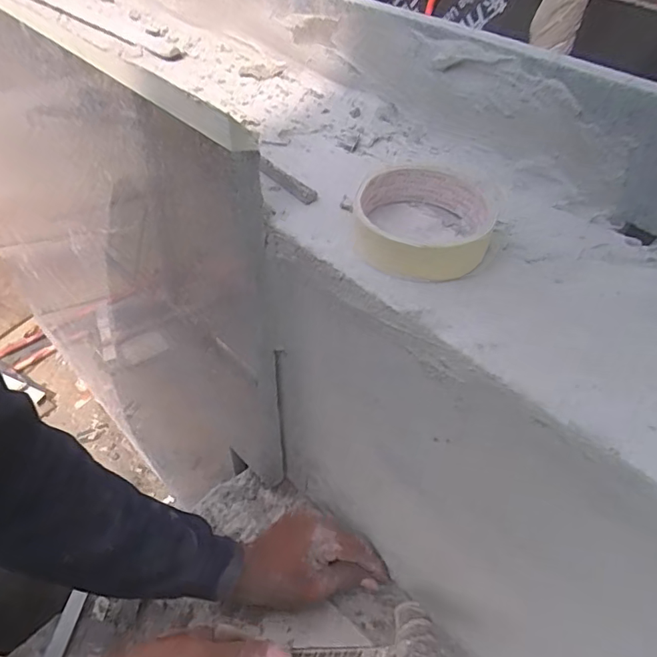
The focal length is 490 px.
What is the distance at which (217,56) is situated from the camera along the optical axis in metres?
0.497

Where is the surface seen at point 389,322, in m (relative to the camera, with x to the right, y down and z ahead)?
(0.034, -0.003, 0.274)

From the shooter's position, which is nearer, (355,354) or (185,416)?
(355,354)

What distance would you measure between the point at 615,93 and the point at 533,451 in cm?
22.0

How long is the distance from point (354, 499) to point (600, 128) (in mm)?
352

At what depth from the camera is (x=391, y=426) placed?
0.337m

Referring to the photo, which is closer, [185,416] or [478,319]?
[478,319]

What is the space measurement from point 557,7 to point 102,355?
1649mm

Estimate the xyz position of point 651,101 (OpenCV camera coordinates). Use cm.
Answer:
(18.8, -13.2, 28.8)

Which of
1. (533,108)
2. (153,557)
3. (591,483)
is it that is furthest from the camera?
(153,557)

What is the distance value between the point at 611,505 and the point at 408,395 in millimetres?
116

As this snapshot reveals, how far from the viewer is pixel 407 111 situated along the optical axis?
402mm

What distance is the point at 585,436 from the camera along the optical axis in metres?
0.214

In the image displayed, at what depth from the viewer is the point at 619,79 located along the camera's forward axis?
29.5 cm

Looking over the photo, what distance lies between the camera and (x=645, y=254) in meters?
0.302

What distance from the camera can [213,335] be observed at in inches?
62.69

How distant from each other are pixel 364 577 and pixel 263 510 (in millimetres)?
137

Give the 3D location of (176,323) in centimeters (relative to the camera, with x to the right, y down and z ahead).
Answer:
(-50.5, -1.7, 164.5)

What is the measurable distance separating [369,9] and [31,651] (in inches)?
24.83

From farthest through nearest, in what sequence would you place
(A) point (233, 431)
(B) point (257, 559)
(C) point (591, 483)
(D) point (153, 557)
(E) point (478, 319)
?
(A) point (233, 431)
(B) point (257, 559)
(D) point (153, 557)
(E) point (478, 319)
(C) point (591, 483)

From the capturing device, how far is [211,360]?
155.7 centimetres

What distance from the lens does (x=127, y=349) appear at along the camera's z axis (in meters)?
1.598

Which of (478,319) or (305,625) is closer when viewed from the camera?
(478,319)
